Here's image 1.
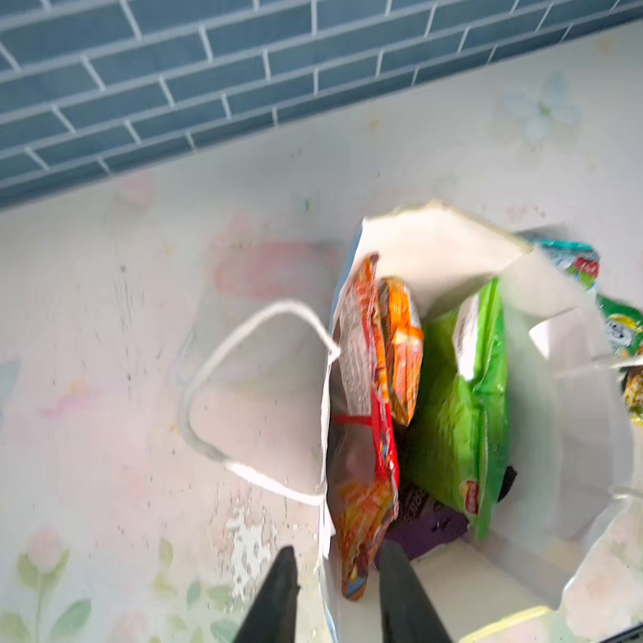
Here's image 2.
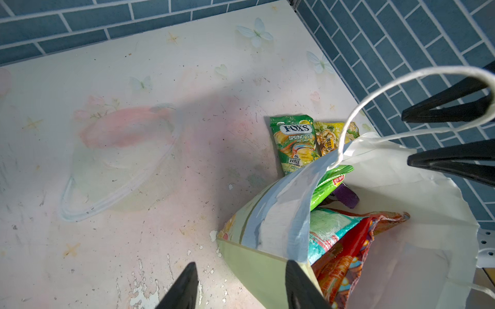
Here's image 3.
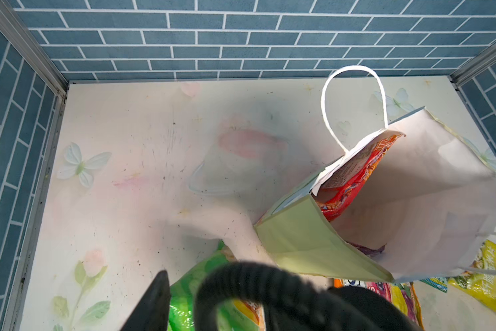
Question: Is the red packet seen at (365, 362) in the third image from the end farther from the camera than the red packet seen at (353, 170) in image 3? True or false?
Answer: False.

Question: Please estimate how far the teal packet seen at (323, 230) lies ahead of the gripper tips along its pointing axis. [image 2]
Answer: 92 mm.

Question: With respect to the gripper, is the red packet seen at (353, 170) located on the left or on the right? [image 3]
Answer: Right.

